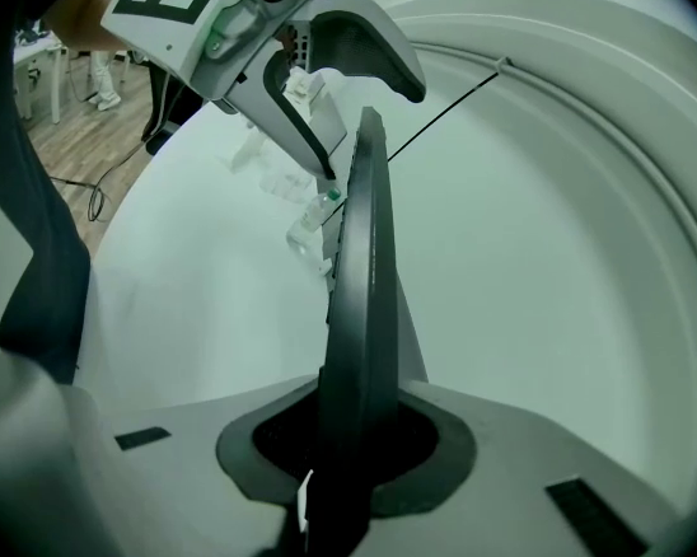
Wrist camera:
Operator: Compare the depth of point (247, 196) and point (354, 435). Which is farther? Return JSON.
Robot: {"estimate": "point (247, 196)"}
Operator: Compare the depth of point (312, 210) and point (336, 122). Which is farther? Return JSON.
Robot: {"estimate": "point (336, 122)"}
Operator: At what distance from the camera does point (444, 383) appear (centimeters)? Return JSON.
Robot: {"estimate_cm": 50.1}
Operator: the depth at point (452, 326) (centimeters)? Return JSON.
Robot: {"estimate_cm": 53.7}
Operator: Could you estimate how far point (453, 366) is from the camera (centimeters)? Return JSON.
Robot: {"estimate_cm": 49.7}
